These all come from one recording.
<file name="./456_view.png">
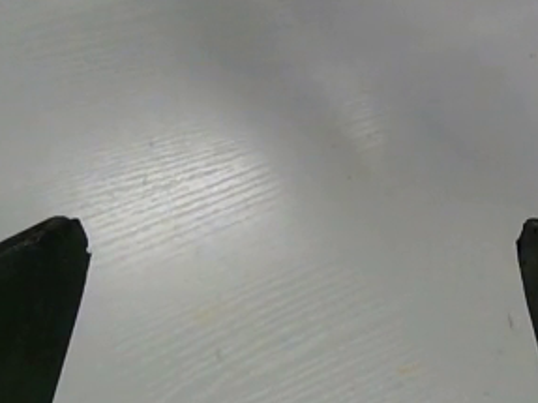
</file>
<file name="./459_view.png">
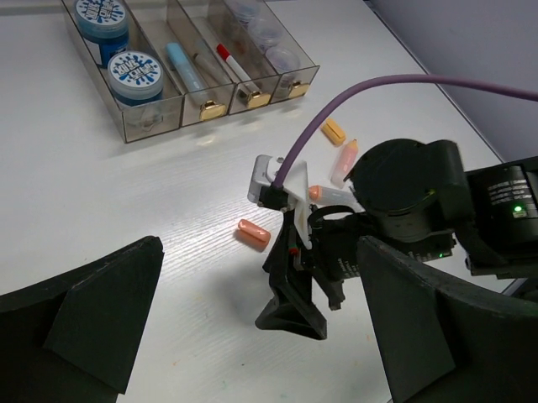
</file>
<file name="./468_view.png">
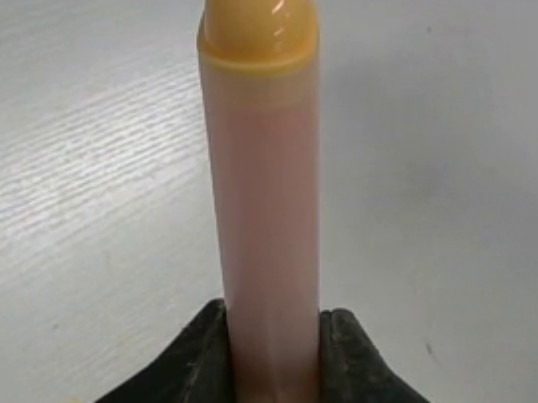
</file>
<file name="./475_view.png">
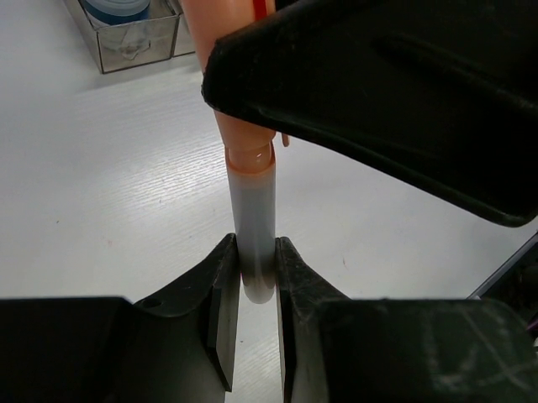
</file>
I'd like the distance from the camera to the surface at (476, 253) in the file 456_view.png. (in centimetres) 42.1 cm
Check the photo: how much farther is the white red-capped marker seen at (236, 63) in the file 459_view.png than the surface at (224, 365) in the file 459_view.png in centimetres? 20.3 cm
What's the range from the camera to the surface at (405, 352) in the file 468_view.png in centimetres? 38.0 cm
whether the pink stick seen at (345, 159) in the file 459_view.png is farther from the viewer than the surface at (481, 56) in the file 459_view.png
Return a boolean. false
